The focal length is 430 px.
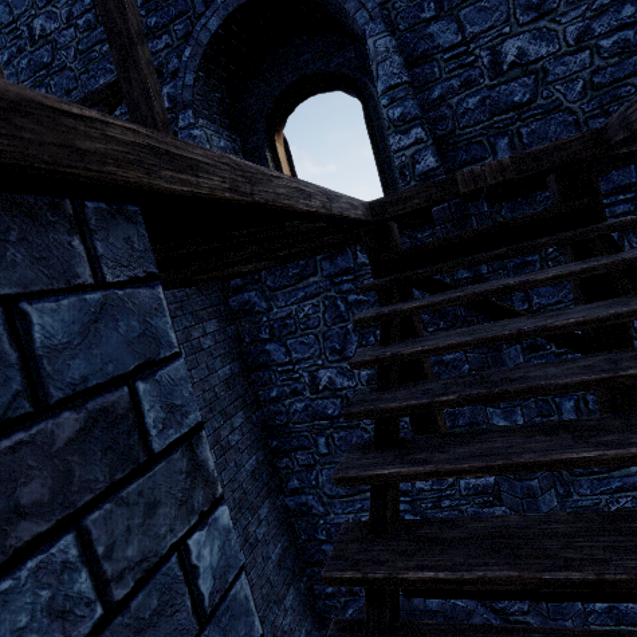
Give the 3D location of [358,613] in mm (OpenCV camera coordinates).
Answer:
(663, 4878, 7257)

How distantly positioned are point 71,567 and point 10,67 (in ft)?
33.4

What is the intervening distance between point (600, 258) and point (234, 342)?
5414mm

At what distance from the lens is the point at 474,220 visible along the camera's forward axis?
4009 mm

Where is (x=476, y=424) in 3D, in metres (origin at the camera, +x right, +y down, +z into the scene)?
(2.24, 1.49, 6.15)

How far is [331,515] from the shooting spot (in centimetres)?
719

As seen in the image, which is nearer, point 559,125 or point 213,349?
point 559,125

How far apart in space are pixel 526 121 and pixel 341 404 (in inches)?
182

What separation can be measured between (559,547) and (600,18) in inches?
231

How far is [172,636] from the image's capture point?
0.85m

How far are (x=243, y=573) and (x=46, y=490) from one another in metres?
0.60

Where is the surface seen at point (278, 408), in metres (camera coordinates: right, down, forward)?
(-0.67, 1.48, 7.16)

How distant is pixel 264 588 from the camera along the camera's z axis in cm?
640

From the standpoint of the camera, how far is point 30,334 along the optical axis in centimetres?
71

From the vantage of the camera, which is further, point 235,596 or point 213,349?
point 213,349

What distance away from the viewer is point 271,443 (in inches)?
288

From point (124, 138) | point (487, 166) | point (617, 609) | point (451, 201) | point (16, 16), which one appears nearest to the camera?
point (124, 138)

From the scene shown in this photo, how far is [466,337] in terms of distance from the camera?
95.6 inches

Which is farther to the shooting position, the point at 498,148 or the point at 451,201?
the point at 498,148

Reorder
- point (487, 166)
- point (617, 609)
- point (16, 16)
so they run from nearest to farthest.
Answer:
1. point (487, 166)
2. point (617, 609)
3. point (16, 16)

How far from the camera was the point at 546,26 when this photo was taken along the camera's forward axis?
5024mm

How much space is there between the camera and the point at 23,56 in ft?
25.0

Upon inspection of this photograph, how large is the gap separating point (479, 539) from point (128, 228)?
166 cm
